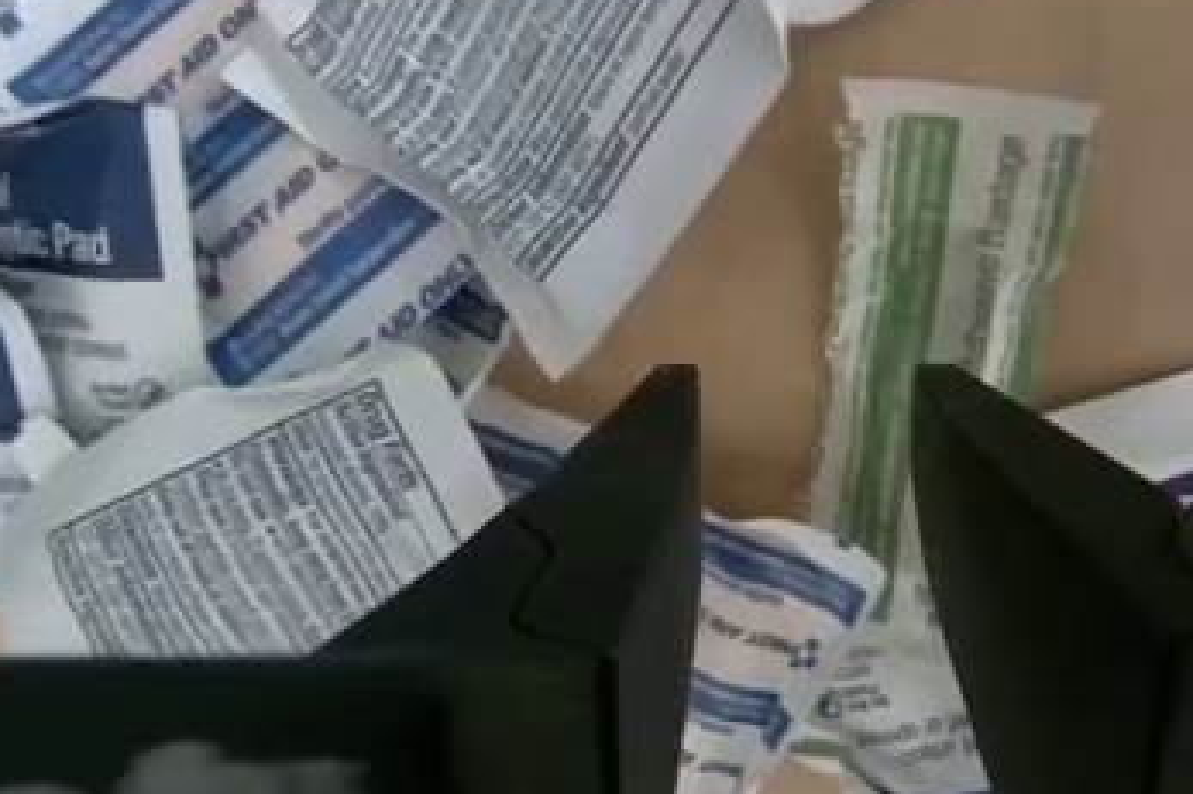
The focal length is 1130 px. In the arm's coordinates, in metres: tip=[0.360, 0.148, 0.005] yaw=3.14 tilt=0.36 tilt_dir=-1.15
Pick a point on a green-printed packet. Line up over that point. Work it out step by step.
Green-printed packet: at (950, 259)
Spot straight below the gripper: (840, 410)
Offset right in the picture ≈ 0.011 m
Offset up in the picture ≈ 0.016 m
Picture right, in the arm's axes = (cos(yaw), sin(yaw)) = (cos(3.14), sin(3.14)) = (-1.000, 0.002)
Picture up, in the arm's axes = (-sin(yaw), cos(yaw)) = (-0.002, -1.000)
Move = offset right × picture right + offset up × picture up = 0.011 × (-1.000, 0.002) + 0.016 × (-0.002, -1.000) = (-0.011, -0.016) m
Goal = tip + move = (0.360, 0.148) + (-0.011, -0.016) = (0.349, 0.132) m
Distance to move = √((-0.011)² + (-0.016)²) = 0.019 m
Lined up before the move (within 0.02 m)? 0.019 < 0.02, so yes
